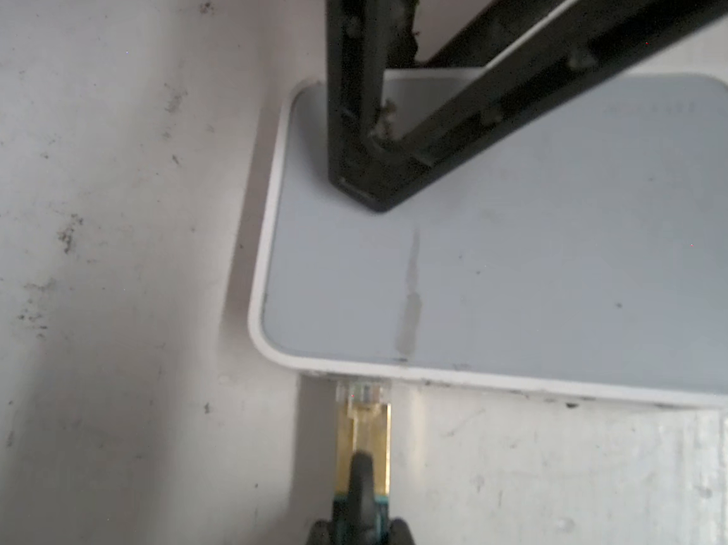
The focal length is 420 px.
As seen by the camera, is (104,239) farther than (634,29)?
Yes

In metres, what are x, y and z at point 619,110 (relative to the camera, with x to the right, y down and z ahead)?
(0.058, -0.034, 0.099)

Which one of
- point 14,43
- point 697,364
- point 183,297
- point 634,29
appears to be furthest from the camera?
point 14,43

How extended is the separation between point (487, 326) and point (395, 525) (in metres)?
0.043

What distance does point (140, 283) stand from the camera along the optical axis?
0.409ft

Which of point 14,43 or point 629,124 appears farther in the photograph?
point 14,43

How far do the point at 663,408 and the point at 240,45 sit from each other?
0.154 metres

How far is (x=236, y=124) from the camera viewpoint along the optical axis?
135 mm

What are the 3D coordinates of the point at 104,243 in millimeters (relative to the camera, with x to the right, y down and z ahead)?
(-80, -8, 130)

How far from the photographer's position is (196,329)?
0.390 feet

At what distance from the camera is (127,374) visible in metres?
0.118

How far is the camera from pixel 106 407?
11.6 centimetres

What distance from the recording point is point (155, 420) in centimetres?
11.3

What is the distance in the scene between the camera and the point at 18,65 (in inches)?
6.09

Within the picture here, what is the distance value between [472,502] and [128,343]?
101 millimetres

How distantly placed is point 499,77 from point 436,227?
33 mm

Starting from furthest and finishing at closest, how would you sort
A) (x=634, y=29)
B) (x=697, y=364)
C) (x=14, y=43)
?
(x=14, y=43) → (x=697, y=364) → (x=634, y=29)

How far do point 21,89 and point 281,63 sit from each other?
0.095 metres

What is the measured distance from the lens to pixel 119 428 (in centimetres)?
11.4

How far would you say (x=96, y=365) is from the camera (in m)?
0.120

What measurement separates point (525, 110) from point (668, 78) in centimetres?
5.4

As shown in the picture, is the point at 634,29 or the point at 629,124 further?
the point at 629,124

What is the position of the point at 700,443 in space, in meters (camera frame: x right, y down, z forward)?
(0.076, 0.036, 0.096)
